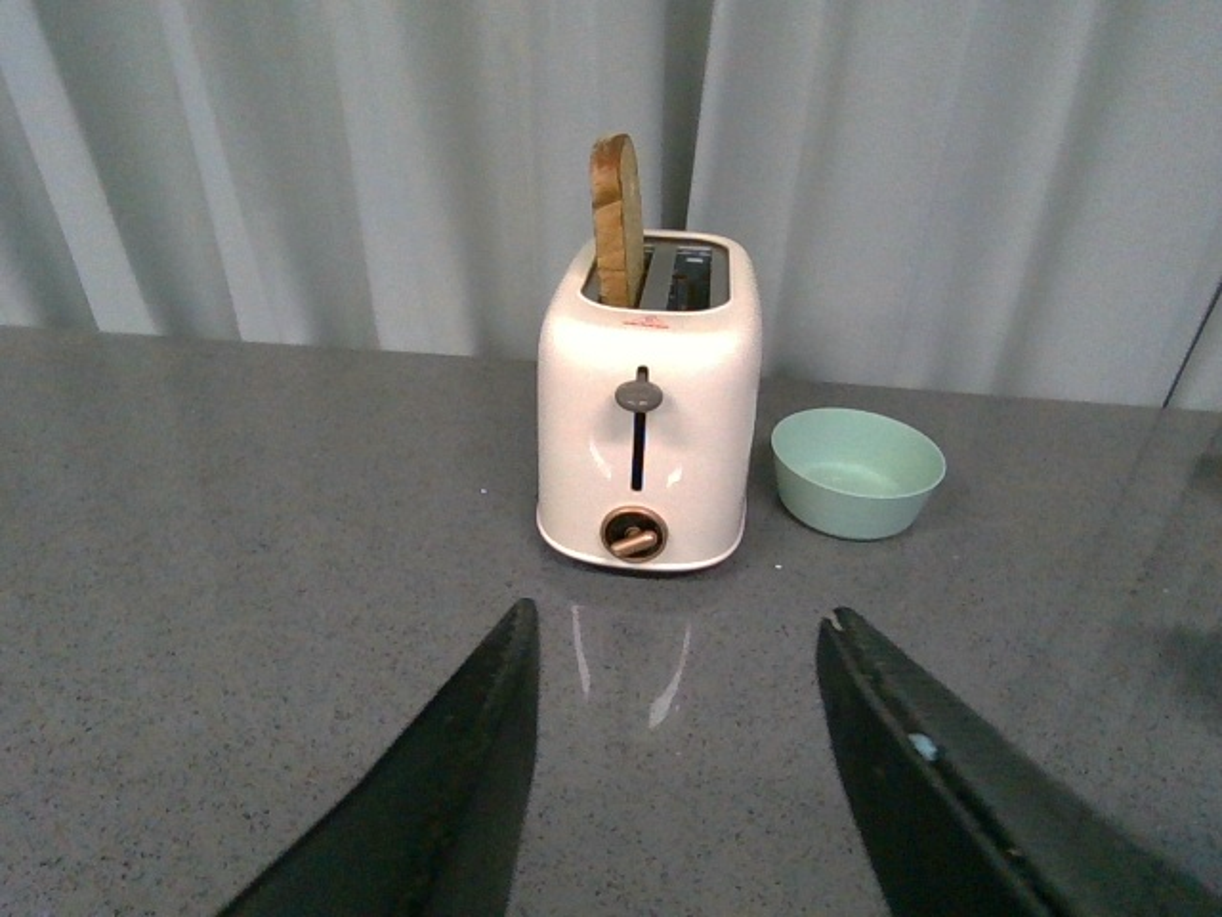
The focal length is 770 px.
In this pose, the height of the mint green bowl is 5 centimetres.
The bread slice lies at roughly 44 centimetres from the camera.
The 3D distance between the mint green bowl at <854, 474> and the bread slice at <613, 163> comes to 30 centimetres.
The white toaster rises 16 centimetres from the table.
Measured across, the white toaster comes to 12 centimetres.
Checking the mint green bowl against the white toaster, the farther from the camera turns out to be the mint green bowl.
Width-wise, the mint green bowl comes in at 11 centimetres.
